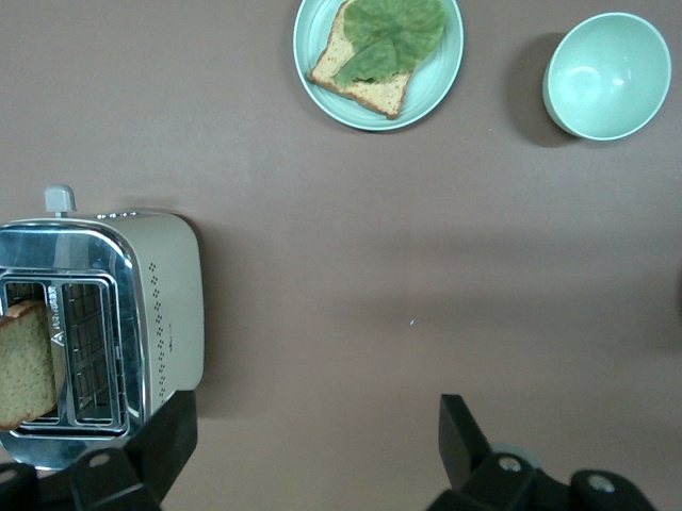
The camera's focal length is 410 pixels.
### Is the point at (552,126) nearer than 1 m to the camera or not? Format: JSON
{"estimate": true}

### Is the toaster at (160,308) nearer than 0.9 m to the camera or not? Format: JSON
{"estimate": true}

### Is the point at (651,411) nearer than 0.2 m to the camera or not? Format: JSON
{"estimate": false}

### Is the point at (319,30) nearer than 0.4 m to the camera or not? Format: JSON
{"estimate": false}

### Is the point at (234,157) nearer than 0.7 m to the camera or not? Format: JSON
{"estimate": true}

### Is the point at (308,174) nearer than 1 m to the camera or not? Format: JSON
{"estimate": true}

